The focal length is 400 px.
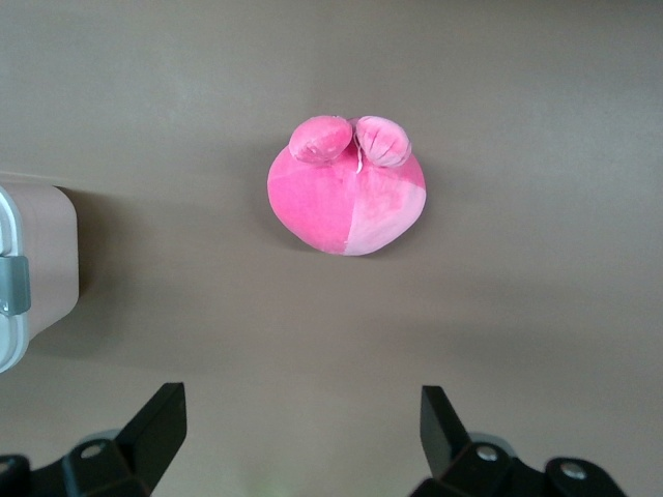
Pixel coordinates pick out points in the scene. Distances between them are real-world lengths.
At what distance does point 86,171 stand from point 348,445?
1.833 feet

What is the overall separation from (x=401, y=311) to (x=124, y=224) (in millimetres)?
413

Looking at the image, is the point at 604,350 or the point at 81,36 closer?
the point at 81,36

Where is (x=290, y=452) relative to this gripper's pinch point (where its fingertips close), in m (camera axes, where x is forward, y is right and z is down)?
(0.467, -0.058, 0.262)

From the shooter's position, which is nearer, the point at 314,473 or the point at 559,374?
the point at 559,374

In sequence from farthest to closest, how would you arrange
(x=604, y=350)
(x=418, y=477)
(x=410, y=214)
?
(x=418, y=477) > (x=604, y=350) > (x=410, y=214)

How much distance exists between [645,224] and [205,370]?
0.66m

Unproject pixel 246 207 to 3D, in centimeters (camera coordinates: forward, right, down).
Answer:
(55.5, -12.2, -5.9)

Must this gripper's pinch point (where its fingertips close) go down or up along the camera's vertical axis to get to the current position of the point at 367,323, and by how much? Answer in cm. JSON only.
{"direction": "down", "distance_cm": 4.7}

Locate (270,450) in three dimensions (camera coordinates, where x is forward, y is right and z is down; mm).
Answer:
(632, -100, 318)

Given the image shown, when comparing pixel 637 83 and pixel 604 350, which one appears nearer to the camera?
pixel 637 83

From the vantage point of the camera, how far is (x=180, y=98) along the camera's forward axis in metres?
0.53

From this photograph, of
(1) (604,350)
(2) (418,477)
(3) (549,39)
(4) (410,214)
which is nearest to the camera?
(4) (410,214)

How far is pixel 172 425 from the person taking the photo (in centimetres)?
14.0

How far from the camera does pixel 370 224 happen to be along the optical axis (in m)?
0.42

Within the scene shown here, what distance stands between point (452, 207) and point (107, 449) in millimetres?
503

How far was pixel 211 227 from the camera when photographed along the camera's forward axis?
56.2 cm

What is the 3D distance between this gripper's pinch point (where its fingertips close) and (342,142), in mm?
249

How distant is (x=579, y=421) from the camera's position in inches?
23.74

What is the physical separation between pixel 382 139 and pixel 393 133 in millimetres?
11

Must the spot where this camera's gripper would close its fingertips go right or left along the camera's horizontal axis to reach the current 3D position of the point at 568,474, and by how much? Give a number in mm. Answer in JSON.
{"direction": "right", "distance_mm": 67}

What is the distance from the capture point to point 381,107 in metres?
0.52

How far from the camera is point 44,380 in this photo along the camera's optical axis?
620mm

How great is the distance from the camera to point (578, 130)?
519mm

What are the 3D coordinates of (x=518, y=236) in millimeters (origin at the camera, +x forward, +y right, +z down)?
(550, 254, -19)

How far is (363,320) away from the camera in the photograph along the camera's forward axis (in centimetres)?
58.2

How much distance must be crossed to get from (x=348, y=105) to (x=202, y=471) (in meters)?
0.61
